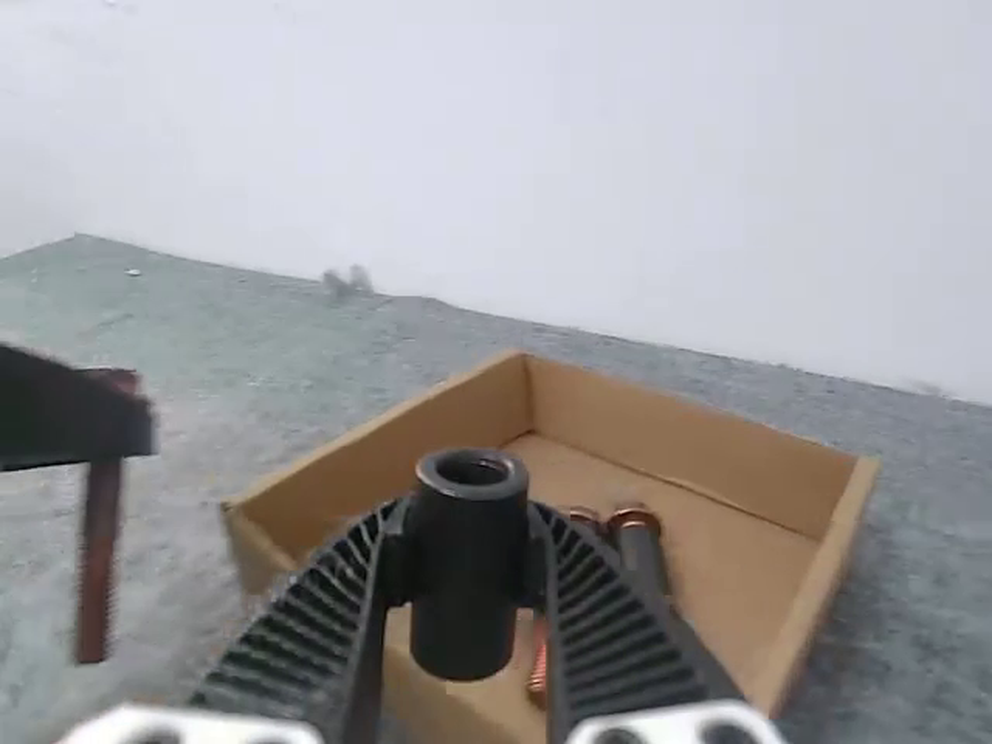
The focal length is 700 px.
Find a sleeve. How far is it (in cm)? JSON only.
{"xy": [467, 589], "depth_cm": 10.9}
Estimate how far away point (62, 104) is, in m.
0.564
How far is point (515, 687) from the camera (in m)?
0.197
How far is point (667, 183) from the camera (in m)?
0.376
